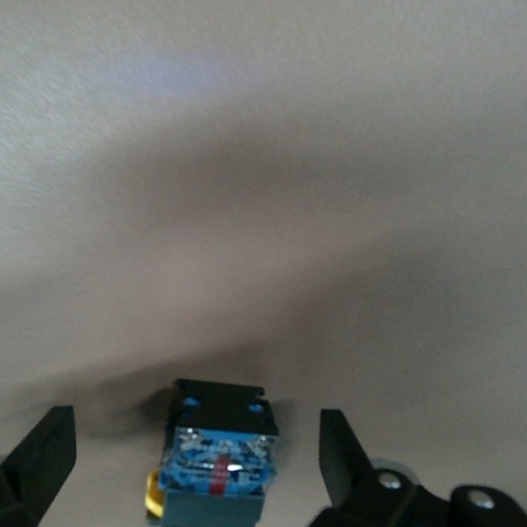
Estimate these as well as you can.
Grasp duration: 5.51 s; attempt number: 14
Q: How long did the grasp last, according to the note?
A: 5.51 s
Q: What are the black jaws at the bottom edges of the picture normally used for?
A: They are normally used for gripping and picking up objects.
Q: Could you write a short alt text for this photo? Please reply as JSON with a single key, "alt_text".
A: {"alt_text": "A small black, blue and clear object with a bit of yellow sits on a plain greyish surface between two black gripper fingers."}
Q: Quick one: fingertip distance to the spot at (215, 456), in m? No need to be exact.
A: 0.03 m
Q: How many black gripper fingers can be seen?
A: Two
